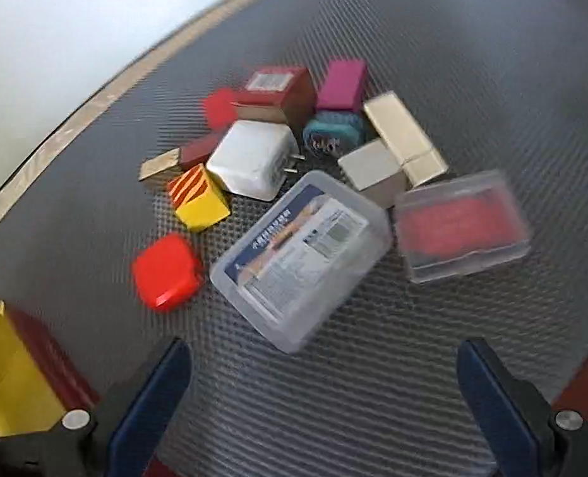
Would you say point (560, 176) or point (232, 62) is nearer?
point (560, 176)

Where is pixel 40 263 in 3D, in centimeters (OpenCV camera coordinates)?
(-26.0, 2.7, 33.5)

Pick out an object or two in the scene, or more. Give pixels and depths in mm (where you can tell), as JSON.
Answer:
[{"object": "labelled clear box", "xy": [301, 259]}, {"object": "red rounded block", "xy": [168, 279], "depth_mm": 254}, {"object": "yellow striped box", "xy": [198, 199], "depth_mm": 265}, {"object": "red insert", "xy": [462, 224], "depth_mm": 218}, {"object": "white plug adapter", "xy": [254, 161], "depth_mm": 260}]

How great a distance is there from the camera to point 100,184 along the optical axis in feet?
1.175

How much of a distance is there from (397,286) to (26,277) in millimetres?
356

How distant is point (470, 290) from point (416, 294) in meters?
0.032

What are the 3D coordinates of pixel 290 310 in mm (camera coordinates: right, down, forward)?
(-2, 36, 194)

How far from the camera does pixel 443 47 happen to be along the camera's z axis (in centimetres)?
31.0

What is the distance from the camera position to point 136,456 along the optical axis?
0.231 ft

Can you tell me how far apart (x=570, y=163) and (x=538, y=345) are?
13.5 centimetres

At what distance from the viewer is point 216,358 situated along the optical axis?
9.15 inches

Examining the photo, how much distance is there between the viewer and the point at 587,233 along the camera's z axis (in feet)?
0.637

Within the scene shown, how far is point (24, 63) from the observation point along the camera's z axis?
372 mm

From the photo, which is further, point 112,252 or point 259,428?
point 112,252

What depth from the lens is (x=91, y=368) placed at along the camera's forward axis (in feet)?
0.843

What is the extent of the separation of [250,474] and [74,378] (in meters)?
0.149

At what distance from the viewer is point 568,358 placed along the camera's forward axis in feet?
0.547

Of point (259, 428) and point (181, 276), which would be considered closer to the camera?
point (259, 428)
